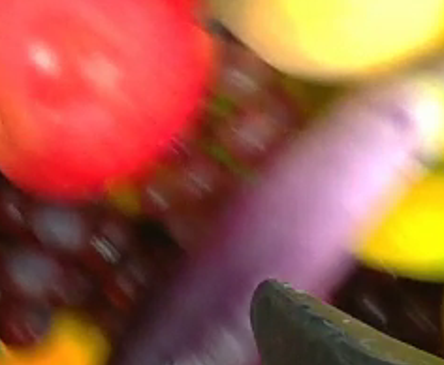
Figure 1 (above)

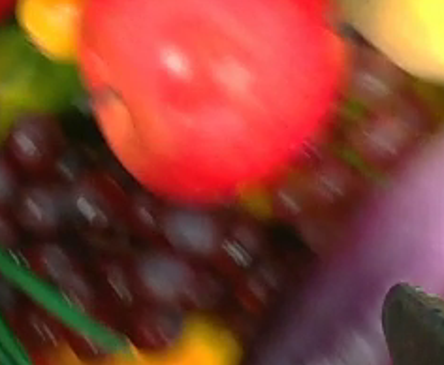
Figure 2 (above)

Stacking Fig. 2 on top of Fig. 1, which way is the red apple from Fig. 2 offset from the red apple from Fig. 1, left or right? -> Right
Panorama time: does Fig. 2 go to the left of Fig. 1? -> Yes
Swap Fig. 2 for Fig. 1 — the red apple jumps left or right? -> Left
